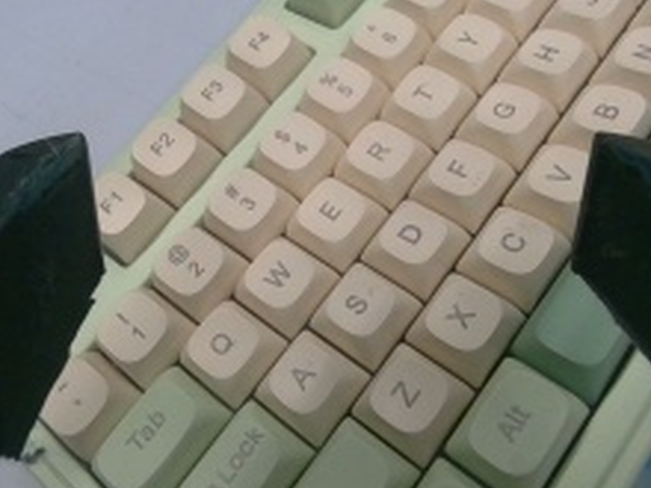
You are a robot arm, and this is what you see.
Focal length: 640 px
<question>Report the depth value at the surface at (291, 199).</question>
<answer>about 0.151 meters</answer>
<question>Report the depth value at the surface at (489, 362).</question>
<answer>about 0.127 meters</answer>
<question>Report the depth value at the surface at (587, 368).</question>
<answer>about 0.120 meters</answer>
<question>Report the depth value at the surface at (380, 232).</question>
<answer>about 0.141 meters</answer>
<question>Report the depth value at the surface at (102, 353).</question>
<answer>about 0.146 meters</answer>
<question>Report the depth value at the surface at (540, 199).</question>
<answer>about 0.135 meters</answer>
